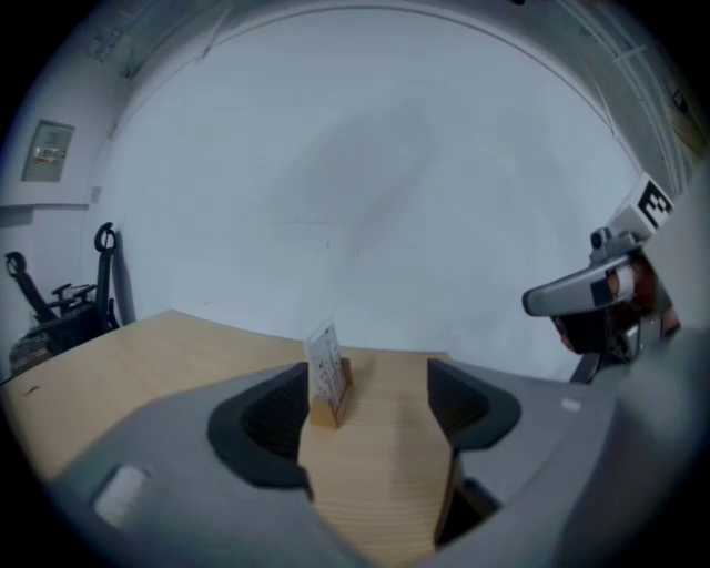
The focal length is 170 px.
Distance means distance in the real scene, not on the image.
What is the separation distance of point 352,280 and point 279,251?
0.196 m

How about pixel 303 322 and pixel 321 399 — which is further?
pixel 303 322

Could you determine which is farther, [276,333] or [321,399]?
[276,333]

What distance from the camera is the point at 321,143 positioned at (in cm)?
33.8

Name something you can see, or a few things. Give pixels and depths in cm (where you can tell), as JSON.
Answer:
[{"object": "card stand", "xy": [327, 383]}, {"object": "white wall", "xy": [366, 190], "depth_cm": 35.5}]

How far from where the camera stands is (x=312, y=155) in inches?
13.56

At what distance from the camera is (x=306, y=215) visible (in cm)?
37.1

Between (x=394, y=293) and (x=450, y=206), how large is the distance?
24.7 cm

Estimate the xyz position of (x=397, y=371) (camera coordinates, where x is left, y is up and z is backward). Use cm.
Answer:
(-7.9, -19.7, -33.4)

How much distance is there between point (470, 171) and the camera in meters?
0.329

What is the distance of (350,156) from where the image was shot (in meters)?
0.342

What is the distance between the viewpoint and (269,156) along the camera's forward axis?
1.137 feet

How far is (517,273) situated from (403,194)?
376 mm

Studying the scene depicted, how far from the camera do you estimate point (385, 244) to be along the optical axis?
373mm

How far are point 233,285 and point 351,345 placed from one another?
36.9 centimetres

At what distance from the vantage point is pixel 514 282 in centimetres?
36.4

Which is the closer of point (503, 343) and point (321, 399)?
point (321, 399)

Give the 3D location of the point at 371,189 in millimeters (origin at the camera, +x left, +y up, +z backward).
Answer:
(-22, 208, -354)
